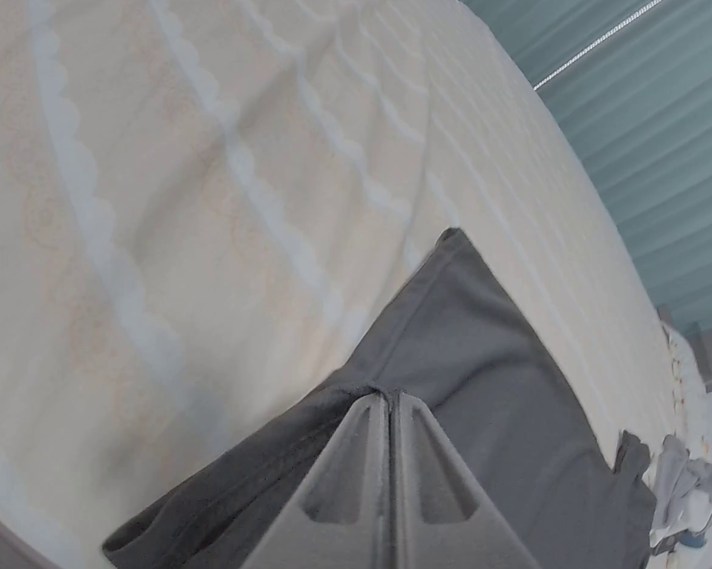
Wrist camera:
- Of the point at [144, 190] and the point at [570, 130], which one is farther from the camera?
= point at [570, 130]
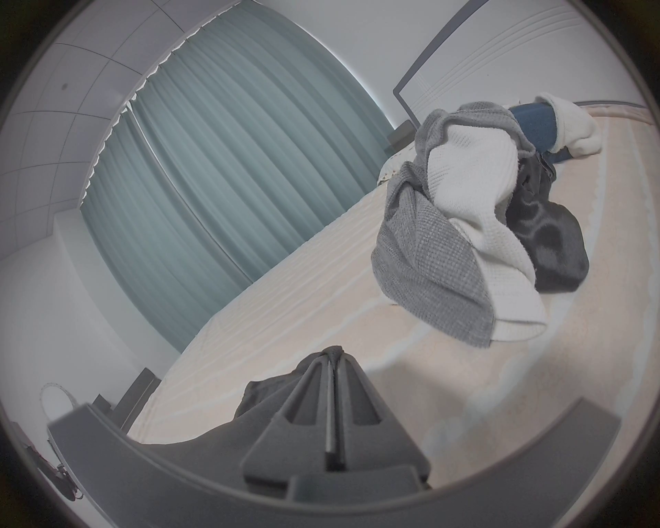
- Of the point at [486, 208] and the point at [398, 375], which one is farther from the camera?
= point at [398, 375]
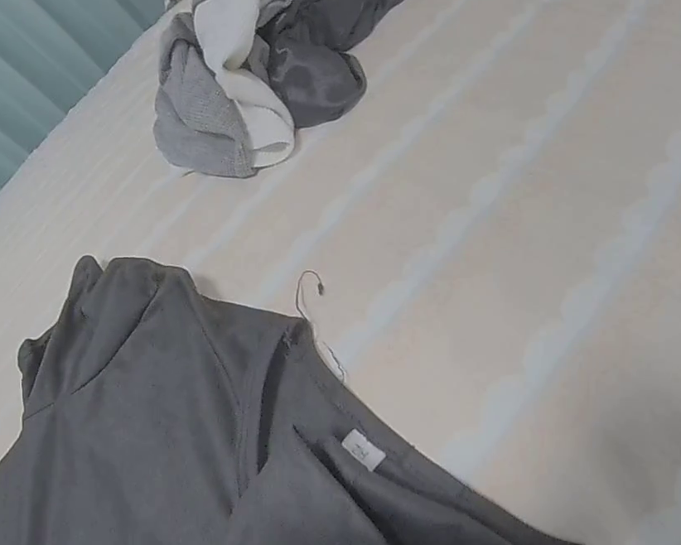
- Of the point at [315, 99] and the point at [383, 180], which one is farther from the camera?
= point at [315, 99]
